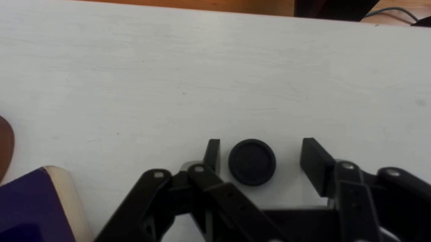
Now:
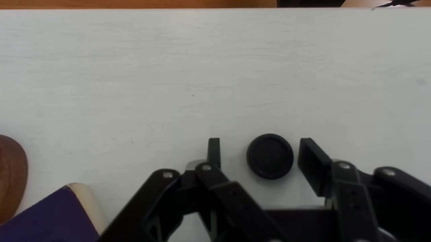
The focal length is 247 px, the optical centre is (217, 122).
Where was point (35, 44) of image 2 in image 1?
[38, 29]
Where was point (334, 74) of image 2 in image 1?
[330, 87]
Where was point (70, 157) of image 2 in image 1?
[56, 142]
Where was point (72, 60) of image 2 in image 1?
[71, 47]
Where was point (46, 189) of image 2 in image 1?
[27, 170]
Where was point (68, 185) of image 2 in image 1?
[44, 167]
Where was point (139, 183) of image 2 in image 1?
[119, 175]
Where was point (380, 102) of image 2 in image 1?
[375, 120]
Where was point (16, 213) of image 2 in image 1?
out of view
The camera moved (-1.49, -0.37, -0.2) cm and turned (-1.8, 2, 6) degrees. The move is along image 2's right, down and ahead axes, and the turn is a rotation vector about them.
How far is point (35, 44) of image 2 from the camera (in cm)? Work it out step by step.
Same point in image 1: (38, 29)
Lens distortion: small
Without the rotation = (38, 29) rotated by (1.8, -2, -6) degrees = (13, 38)
Shift in x = 13 - 35 = -22 px
Pixels from centre = 13 - 217 = -204 px
Depth = (focal length · move right - pixels from centre · move ahead) / shift = (247 · (-1.49) - (-204) · (-0.2)) / (-22) = (-368.03 - 40.8) / (-22) = -408.83 / (-22) = 18.6 cm
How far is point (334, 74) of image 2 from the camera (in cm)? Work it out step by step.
Same point in image 1: (330, 87)
Lens distortion: small
Without the rotation = (330, 87) rotated by (1.8, -2, -6) degrees = (316, 69)
Shift in x = 316 - 334 = -18 px
Pixels from centre = 316 - 217 = 99 px
Depth = (focal length · move right - pixels from centre · move ahead) / shift = (247 · (-1.49) - 99 · (-0.2)) / (-18) = (-368.03 - (-19.8)) / (-18) = -348.23 / (-18) = 19.3 cm
